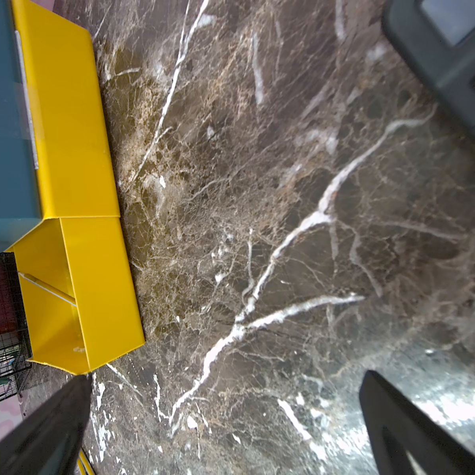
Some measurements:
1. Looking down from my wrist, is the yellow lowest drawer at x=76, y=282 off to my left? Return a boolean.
true
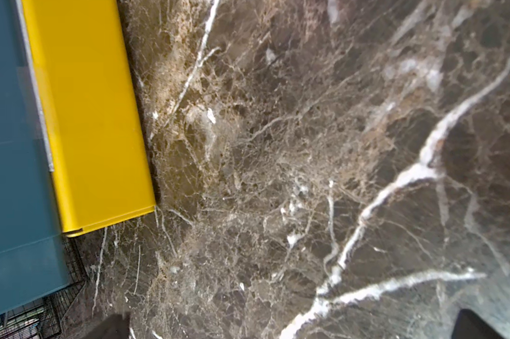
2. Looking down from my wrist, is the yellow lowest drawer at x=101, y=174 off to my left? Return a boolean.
true
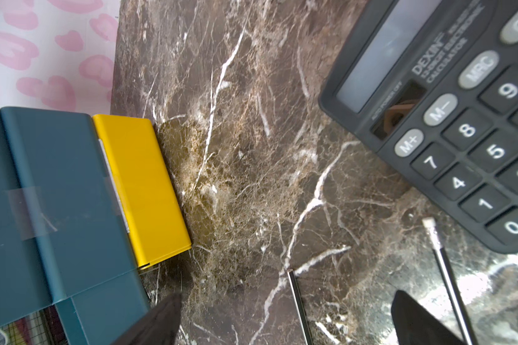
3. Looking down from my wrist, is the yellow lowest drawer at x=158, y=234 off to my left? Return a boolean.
true
